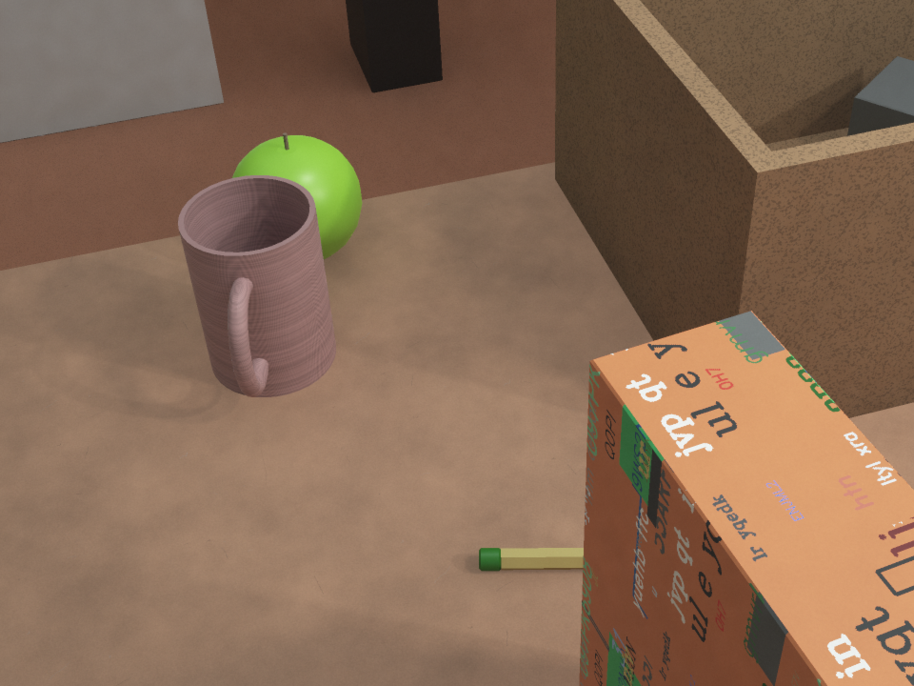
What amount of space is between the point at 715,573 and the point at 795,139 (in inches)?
22.35

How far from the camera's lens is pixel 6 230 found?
7.658ft

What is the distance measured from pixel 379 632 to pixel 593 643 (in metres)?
0.132

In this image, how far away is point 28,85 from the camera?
8.190ft

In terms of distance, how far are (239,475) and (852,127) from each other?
43.6cm

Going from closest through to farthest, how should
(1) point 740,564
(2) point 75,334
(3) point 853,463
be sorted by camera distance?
(1) point 740,564, (3) point 853,463, (2) point 75,334

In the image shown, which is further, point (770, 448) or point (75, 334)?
point (75, 334)

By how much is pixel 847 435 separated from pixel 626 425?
63 millimetres

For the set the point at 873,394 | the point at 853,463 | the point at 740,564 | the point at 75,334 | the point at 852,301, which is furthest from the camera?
the point at 75,334

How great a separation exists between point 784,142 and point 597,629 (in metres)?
0.485

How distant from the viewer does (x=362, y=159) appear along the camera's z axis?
2456 mm

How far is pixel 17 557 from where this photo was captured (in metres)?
0.612

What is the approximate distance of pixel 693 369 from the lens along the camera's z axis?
384 mm

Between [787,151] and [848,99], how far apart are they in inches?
13.13

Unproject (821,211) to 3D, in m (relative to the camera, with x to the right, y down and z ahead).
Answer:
(0.161, -0.058, 0.556)

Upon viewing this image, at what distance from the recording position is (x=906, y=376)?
0.648 meters

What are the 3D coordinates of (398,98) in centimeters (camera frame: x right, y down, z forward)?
(-12.2, -51.1, 262.3)

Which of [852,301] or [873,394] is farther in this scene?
[873,394]

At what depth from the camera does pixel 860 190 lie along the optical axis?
554mm

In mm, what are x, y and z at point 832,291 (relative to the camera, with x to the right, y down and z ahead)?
(177, -24, 591)

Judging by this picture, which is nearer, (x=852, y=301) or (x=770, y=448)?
(x=770, y=448)

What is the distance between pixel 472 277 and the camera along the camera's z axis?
759mm

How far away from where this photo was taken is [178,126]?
2.581 m
